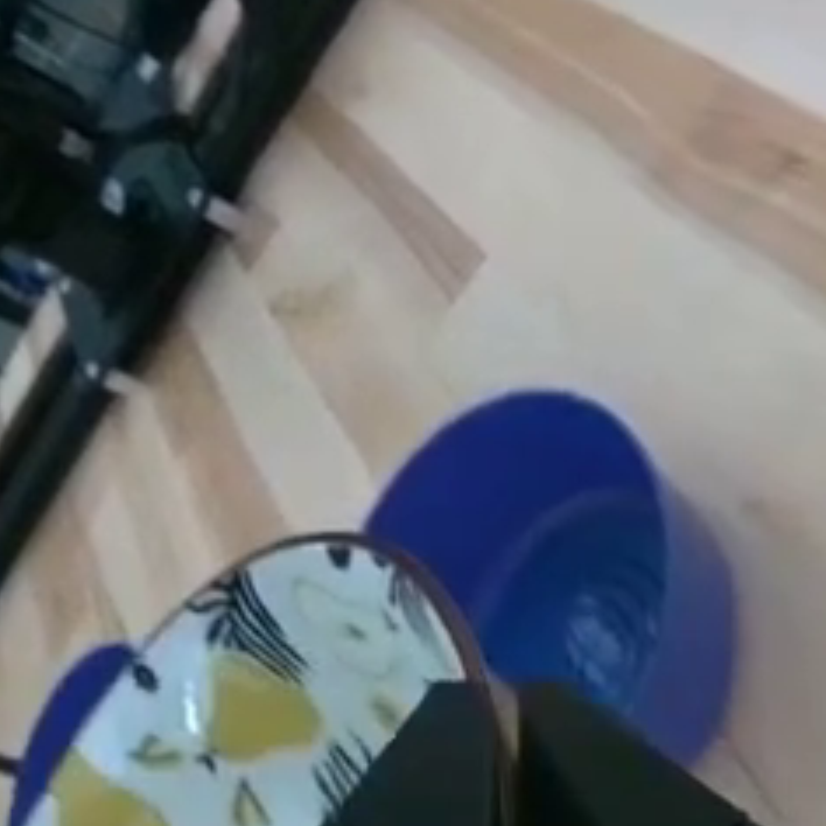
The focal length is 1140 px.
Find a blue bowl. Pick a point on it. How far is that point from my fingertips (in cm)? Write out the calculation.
Where the fingertips would meet: pixel (509, 738), depth ≈ 11.0 cm
Blue bowl: pixel (530, 505), depth ≈ 32.7 cm
Ahead = object depth − fingertip depth = 32.7 − 11.0 = 21.7 cm
Right of the fingertips ≈ 2.6 cm
Down from the fingertips ≈ -2.9 cm
Total distance = √(ahead² + right² + down²) = √(21.7² + 2.6² + (-2.9)²) = 22.0 cm
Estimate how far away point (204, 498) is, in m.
0.508
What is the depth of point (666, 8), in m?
0.369
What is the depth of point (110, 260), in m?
0.586
